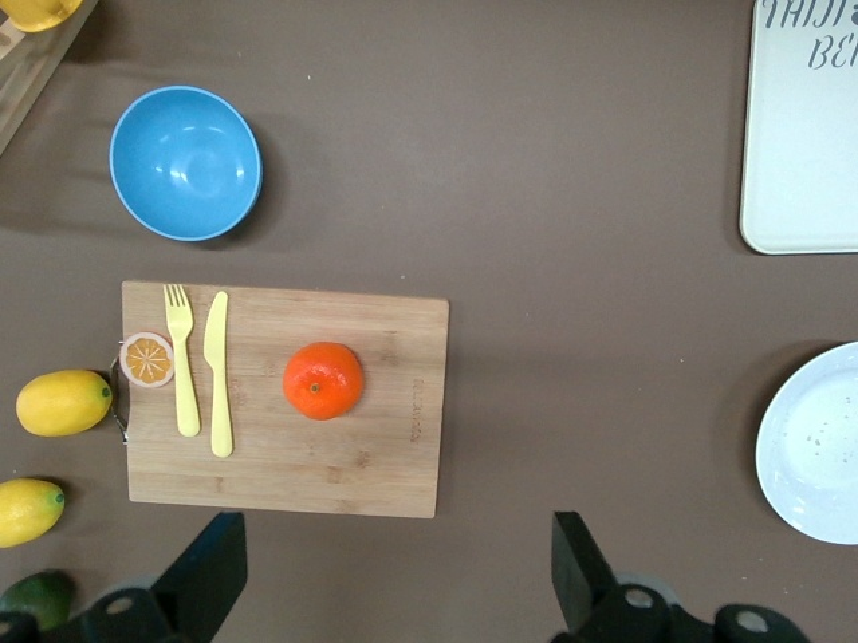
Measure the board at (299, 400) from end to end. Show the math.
True span ≈ 32.8 cm
Edges: (130, 390), (443, 410)
Apparent span = √((443 - 130)² + (410 - 390)²) = 314 px
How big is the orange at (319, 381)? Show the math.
True span ≈ 7.5 cm
Edges: (283, 381), (363, 381)
Apparent span = 363 - 283 = 80 px
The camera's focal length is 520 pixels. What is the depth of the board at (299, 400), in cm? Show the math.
Depth = focal length × true span / apparent span = 520 × 32.8 / 314 = 54.3 cm
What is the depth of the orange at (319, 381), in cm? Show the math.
Depth = focal length × true span / apparent span = 520 × 7.5 / 80 = 48.8 cm
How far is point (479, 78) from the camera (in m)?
0.508
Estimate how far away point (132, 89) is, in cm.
50.6
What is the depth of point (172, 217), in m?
0.493
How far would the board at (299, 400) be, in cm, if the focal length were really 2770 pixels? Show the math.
Depth = focal length × true span / apparent span = 2770 × 32.8 / 314 = 289.4 cm
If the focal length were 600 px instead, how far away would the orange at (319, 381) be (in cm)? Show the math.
Depth = focal length × true span / apparent span = 600 × 7.5 / 80 = 56.2 cm
